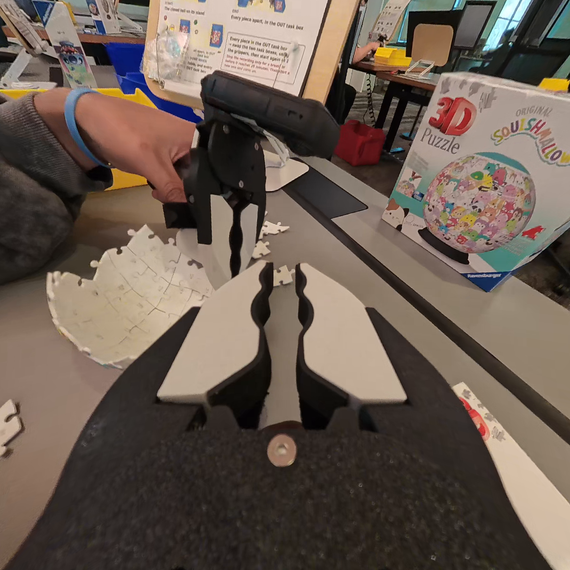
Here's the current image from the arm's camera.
1. How much farther away does the spot at (198, 79) sit than the spot at (189, 326)?
0.295 meters.
2. Looking at this photo, what's the depth of the puzzle box located at (481, 185)?
0.280 meters.
3. Do you think the spot at (394, 175) or the spot at (553, 447) is closer to the camera?
The spot at (553, 447).
4. Kindly provide the distance between the spot at (214, 178) and the puzzle box located at (481, 185).
0.302 meters.
